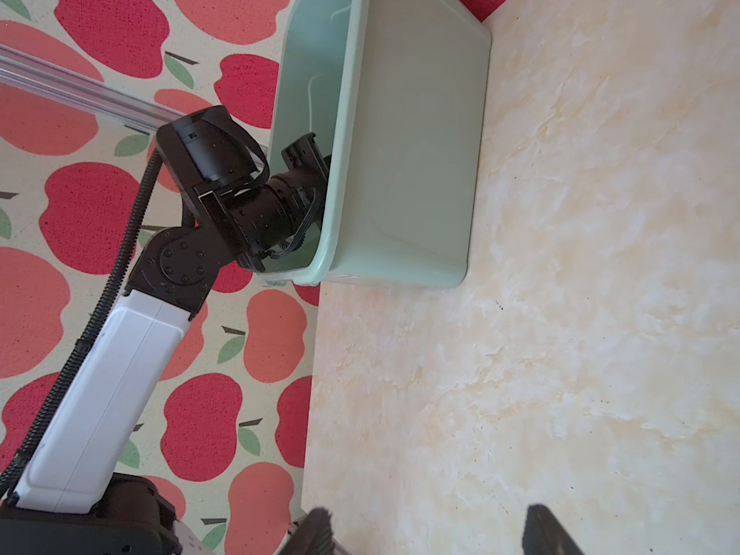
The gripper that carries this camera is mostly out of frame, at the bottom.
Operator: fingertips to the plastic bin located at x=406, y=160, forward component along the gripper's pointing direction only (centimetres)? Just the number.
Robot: 35.1
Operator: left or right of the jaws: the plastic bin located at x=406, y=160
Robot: left
